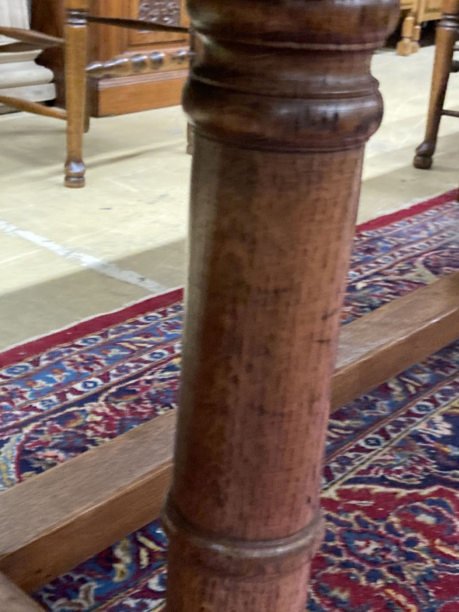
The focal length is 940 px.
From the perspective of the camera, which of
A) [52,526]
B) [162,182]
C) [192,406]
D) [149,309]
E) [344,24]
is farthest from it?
[162,182]

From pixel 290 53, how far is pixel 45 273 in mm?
1572

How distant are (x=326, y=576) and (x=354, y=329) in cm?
55

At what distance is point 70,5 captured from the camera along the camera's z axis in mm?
2490

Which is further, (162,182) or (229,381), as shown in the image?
(162,182)

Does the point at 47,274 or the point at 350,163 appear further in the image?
the point at 47,274

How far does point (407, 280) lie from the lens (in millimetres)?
2095

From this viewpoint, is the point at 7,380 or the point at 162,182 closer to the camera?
the point at 7,380

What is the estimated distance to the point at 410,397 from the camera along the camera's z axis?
161 centimetres

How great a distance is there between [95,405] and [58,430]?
10 centimetres

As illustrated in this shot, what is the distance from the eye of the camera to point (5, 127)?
3339 millimetres

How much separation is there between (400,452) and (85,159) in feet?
6.03

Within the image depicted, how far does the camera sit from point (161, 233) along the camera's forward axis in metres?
2.33

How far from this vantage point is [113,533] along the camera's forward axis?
114 cm

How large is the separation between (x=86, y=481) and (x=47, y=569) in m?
0.12

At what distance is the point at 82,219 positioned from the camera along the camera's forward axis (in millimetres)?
2408

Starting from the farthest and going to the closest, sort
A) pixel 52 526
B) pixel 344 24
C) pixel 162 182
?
pixel 162 182 > pixel 52 526 > pixel 344 24

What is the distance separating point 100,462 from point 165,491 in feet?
0.32

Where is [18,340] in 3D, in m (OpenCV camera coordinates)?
(-0.39, 0.06, 1.70)

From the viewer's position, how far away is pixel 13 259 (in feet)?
6.86

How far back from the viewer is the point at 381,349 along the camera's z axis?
1536 millimetres

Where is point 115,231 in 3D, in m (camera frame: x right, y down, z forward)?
(-0.28, -0.18, 2.33)

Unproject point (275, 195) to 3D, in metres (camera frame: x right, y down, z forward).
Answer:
(0.03, -0.06, 0.53)
